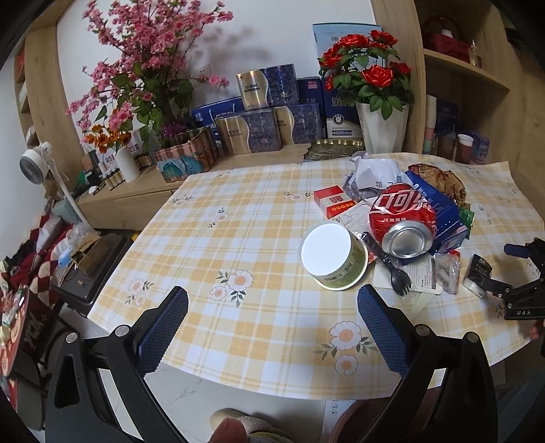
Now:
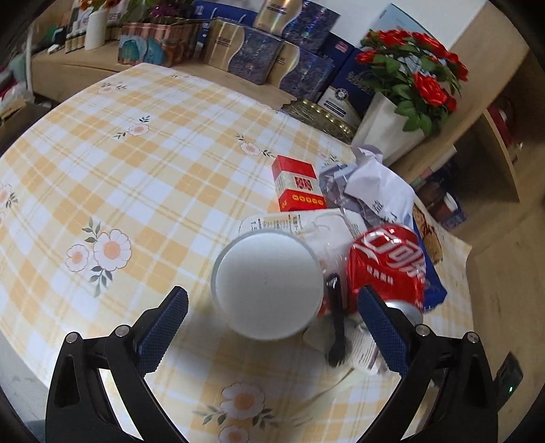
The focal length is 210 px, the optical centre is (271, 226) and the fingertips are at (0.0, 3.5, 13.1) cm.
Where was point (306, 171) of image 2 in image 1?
[335, 191]
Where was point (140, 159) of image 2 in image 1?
[233, 232]
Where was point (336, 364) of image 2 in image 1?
[402, 292]
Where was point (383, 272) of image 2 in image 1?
[397, 217]
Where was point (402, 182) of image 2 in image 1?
[382, 161]
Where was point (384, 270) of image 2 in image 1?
[396, 215]
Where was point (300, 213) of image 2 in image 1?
[339, 215]
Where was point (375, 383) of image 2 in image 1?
[450, 301]
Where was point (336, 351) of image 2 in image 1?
[396, 283]
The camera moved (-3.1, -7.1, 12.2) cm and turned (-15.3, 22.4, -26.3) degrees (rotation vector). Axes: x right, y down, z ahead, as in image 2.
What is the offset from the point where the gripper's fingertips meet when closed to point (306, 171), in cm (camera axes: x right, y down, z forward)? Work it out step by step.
In image 1: (335, 191)
Lens distortion: too large to triangulate
Estimated depth ≈ 27.5 cm
Right of the camera ≈ 4.8 cm
Down from the camera ≈ -7.5 cm
From the fingertips = (right, down, depth) − fingertips = (4.8, -7.5, 27.5) − (0.0, 3.5, 13.1) = (4.8, -11.0, 14.4) cm
Is that point where the fingertips would close? no
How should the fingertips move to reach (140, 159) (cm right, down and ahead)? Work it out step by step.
In image 1: (233, 232)
Lens distortion: too large to triangulate
Estimated depth ≈ 20.1 cm
Right of the camera ≈ -15.2 cm
Down from the camera ≈ -7.7 cm
From the fingertips = (right, down, depth) − fingertips = (-15.2, -7.7, 20.1) − (0.0, 3.5, 13.1) = (-15.2, -11.2, 7.0) cm
Is that point where the fingertips would close? no
